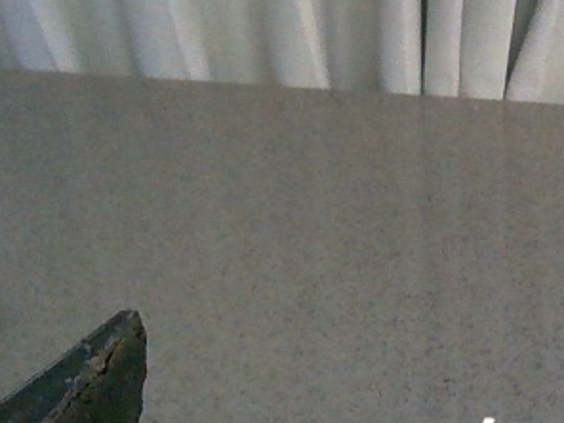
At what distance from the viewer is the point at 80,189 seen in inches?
23.56

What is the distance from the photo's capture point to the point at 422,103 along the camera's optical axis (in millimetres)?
653

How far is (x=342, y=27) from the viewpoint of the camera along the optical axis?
675 mm

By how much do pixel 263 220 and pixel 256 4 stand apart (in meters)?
0.24

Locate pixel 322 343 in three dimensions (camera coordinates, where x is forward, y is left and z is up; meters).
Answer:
(0.434, -0.024, -0.074)

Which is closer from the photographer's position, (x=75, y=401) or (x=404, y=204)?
(x=75, y=401)

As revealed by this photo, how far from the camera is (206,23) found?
717mm

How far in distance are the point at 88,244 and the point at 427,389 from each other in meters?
0.26

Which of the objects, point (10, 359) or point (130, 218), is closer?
point (10, 359)

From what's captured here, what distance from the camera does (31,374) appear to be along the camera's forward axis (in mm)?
447

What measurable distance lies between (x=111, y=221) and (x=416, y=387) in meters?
0.26

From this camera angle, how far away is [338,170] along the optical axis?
582 millimetres

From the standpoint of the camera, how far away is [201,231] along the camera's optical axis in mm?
537

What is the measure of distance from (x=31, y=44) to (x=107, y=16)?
0.295ft

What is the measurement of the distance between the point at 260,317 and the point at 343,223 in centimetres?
10.2

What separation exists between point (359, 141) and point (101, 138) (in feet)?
0.72

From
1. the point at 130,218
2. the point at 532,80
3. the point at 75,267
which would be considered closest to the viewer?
the point at 75,267

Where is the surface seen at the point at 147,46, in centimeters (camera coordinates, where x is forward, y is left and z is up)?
(73.5, 12.5, 15.6)

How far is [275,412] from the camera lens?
1.311 ft

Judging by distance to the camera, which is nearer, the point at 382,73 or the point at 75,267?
the point at 75,267

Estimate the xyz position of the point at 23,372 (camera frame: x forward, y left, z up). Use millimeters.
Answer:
(447, 140, -88)

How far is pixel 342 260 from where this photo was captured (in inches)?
19.38

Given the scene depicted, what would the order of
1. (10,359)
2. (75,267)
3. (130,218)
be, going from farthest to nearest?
(130,218), (75,267), (10,359)
